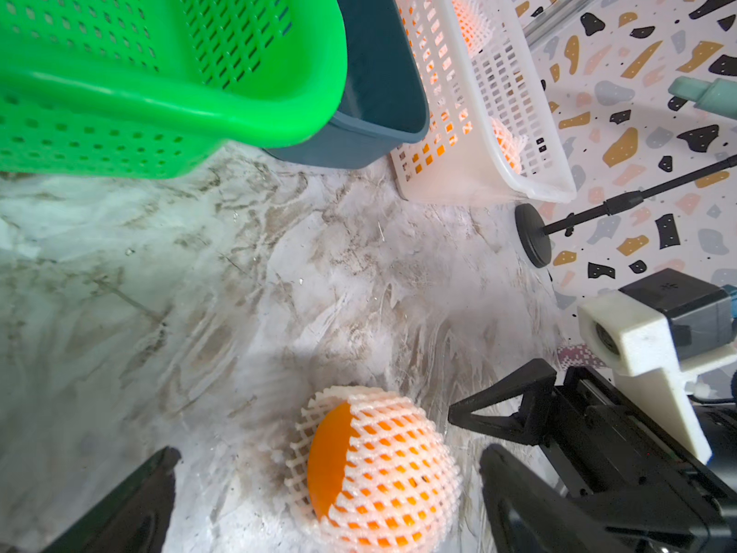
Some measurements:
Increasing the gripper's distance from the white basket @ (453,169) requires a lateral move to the left.
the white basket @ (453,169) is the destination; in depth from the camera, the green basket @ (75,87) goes farther
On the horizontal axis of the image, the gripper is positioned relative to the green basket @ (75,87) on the right.
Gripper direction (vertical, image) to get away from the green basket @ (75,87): down.
